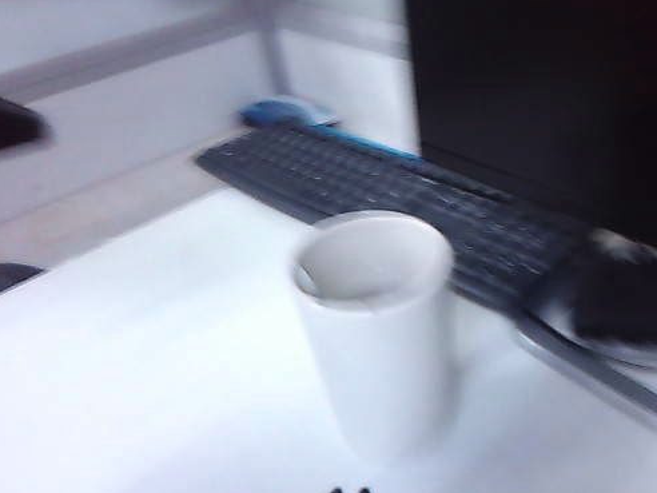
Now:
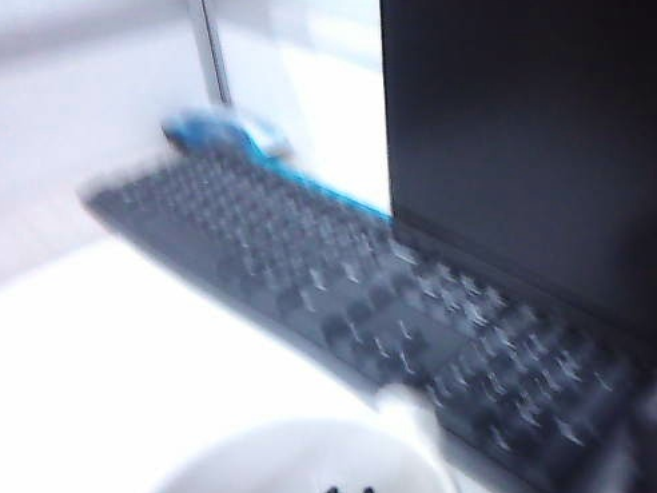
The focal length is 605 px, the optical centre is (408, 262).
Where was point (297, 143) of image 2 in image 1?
[346, 117]
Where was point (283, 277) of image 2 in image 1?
[346, 197]
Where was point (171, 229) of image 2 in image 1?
[263, 173]
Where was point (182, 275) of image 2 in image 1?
[274, 203]
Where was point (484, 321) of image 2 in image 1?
[483, 215]
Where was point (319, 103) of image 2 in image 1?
[363, 85]
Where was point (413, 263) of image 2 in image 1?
[434, 184]
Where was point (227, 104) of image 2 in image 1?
[289, 94]
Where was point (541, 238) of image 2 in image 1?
[507, 139]
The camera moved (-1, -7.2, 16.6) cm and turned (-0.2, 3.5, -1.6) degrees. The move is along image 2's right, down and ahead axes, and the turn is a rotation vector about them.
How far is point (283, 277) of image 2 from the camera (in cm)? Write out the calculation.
Match in image 1: (346, 197)
Lens distortion: small
Without the rotation = (346, 197) rotated by (0.2, -3.5, 1.6) degrees = (310, 192)
Shift in y = 192 - 277 = -85 px
Pixels from centre = 192 - 262 = -70 px
Depth = (focal length * move down - pixels from centre * move ahead) / shift = (605 * (-7.2) - (-70) * 16.6) / (-85) = (-4356 - (-1162)) / (-85) = -3194 / (-85) = 37.6 cm
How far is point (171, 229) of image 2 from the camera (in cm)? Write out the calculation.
Match in image 1: (263, 173)
Lens distortion: small
Without the rotation = (263, 173) rotated by (0.2, -3.5, 1.6) degrees = (226, 165)
Shift in y = 165 - 229 = -64 px
Pixels from centre = 165 - 262 = -97 px
Depth = (focal length * move down - pixels from centre * move ahead) / shift = (605 * (-7.2) - (-97) * 16.6) / (-64) = (-4356 - (-1610.2)) / (-64) = -2745.8 / (-64) = 42.9 cm
